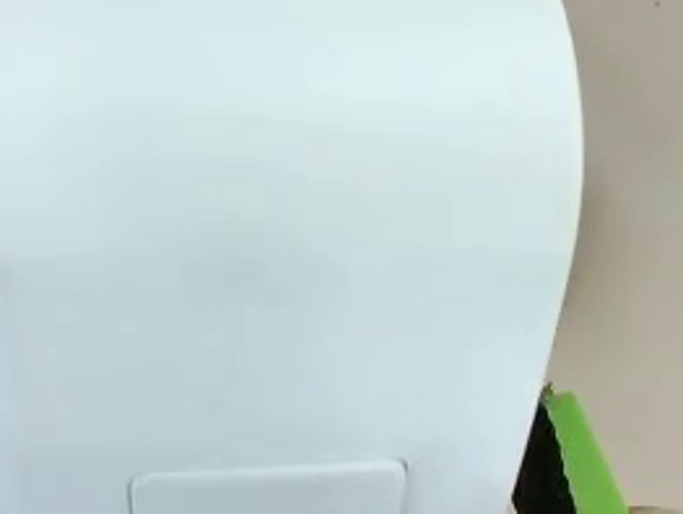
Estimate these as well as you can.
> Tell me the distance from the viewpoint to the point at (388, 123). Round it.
The point at (388, 123) sits about 7 centimetres away.
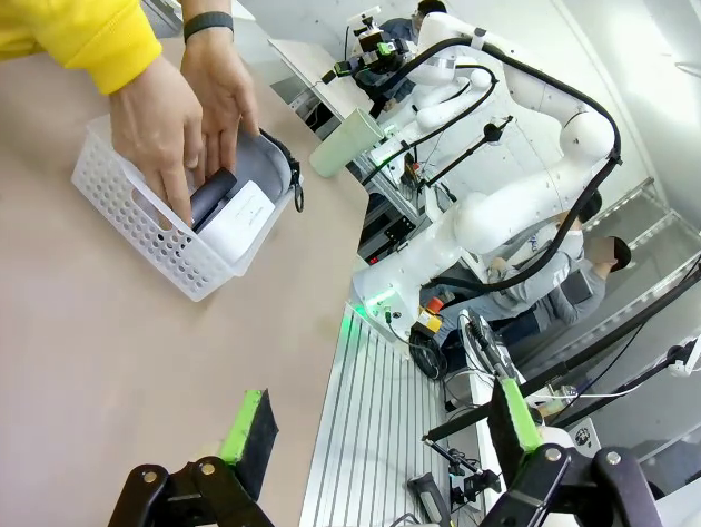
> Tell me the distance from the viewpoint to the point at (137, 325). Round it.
The point at (137, 325) sits about 33 centimetres away.
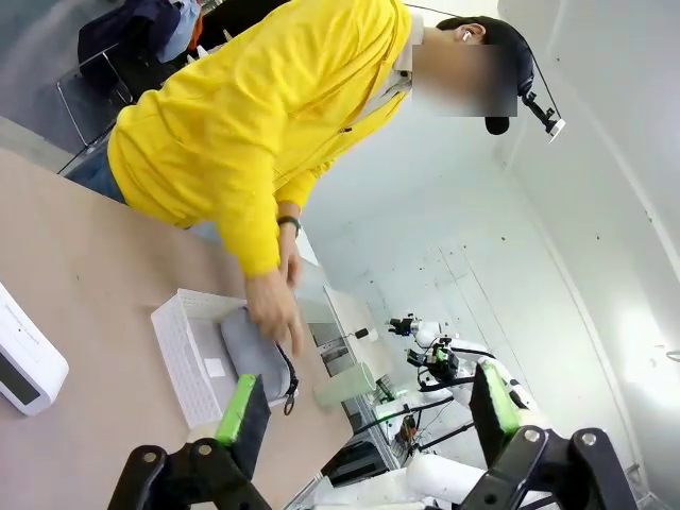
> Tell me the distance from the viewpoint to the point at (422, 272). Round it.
The point at (422, 272) sits about 294 centimetres away.
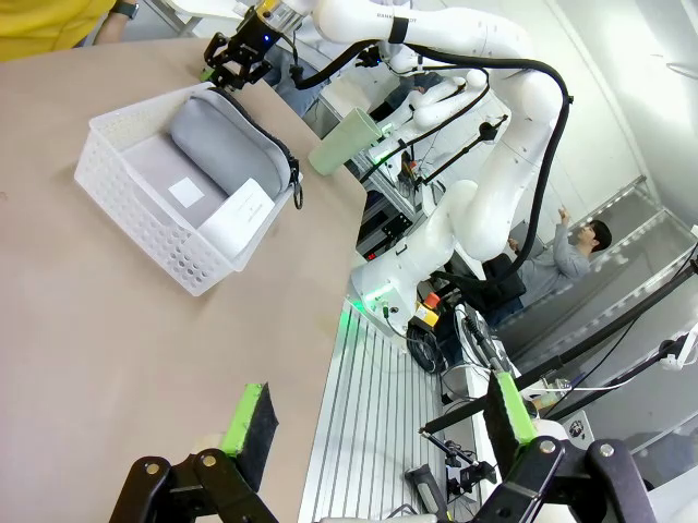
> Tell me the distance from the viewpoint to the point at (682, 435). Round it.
The point at (682, 435) sits about 168 centimetres away.
